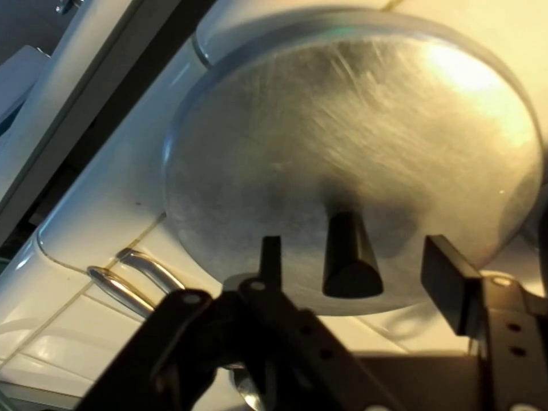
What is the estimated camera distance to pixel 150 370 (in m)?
0.089

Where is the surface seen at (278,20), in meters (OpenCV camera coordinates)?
(0.002, -0.064, 0.146)

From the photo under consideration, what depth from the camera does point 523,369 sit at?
0.080 m

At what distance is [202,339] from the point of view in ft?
0.366

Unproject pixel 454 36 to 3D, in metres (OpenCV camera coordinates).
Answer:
(0.059, -0.055, 0.136)

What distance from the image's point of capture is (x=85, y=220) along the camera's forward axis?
8.73 inches

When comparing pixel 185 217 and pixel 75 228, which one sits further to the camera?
pixel 75 228

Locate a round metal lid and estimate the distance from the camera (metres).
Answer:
(311,148), 0.151 metres

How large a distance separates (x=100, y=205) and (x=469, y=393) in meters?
0.186

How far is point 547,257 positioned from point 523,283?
6.1 cm

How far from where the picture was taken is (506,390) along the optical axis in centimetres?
7.4

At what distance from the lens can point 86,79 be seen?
230 mm

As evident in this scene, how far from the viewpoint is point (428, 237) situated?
16.0 centimetres

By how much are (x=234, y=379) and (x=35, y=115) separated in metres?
0.230

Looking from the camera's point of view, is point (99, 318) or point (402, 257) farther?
point (99, 318)

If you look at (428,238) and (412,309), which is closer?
(428,238)

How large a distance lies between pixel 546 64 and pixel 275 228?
119mm

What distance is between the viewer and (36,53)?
1072 millimetres
